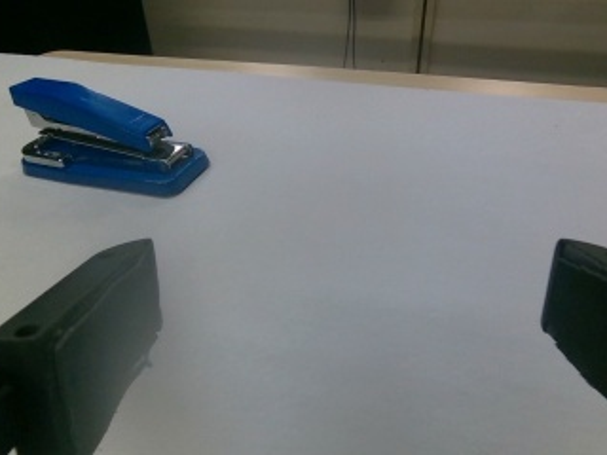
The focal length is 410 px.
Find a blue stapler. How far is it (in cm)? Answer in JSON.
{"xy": [105, 146], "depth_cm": 27.1}
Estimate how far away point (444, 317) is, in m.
0.18
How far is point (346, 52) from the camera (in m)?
1.43
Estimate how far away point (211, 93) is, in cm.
39.7
